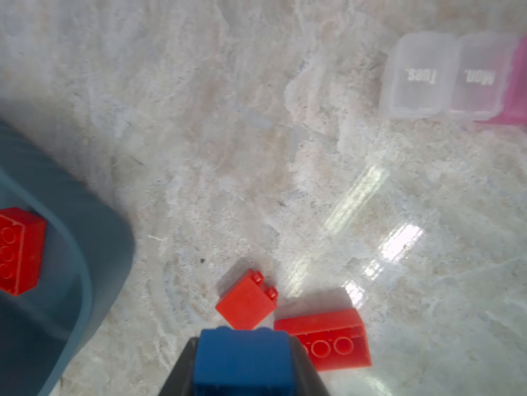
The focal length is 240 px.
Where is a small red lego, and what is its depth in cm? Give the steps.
Pixel: (248, 302)
Opposite edges: (227, 321), (265, 285)
Apparent size = sqrt((265 - 227)^2 + (321 - 285)^2) = 52 px
Physical size ≈ 4.1 cm
Depth = focal length * physical size / apparent size = 240 * 4.1 / 52 = 18.9 cm
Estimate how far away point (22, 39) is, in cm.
19.0
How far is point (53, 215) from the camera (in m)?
0.136
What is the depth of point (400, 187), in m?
0.165
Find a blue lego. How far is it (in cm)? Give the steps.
Pixel: (243, 376)
Opposite edges: (193, 377), (294, 377)
Apparent size = 294 - 193 = 101 px
Physical size ≈ 3.0 cm
Depth = focal length * physical size / apparent size = 240 * 3.0 / 101 = 7.1 cm
